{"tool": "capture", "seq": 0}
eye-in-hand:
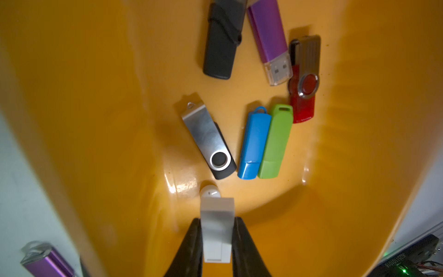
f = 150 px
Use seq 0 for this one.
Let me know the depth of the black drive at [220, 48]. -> 8.9 cm.
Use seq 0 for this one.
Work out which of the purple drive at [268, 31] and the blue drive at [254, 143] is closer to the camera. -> The purple drive.
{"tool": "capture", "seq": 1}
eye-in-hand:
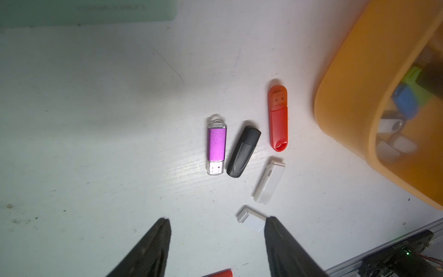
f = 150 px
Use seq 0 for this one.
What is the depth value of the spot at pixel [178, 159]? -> 11.6 cm.
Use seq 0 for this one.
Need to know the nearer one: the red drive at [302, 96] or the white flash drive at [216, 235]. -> The white flash drive.
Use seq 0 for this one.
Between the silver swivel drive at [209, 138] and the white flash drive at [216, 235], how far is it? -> 5.6 cm.
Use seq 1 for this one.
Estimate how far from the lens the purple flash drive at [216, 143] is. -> 14.3 cm.
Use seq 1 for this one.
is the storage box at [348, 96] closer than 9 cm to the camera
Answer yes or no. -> No.
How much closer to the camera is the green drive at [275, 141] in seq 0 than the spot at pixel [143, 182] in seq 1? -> 2.5 cm.
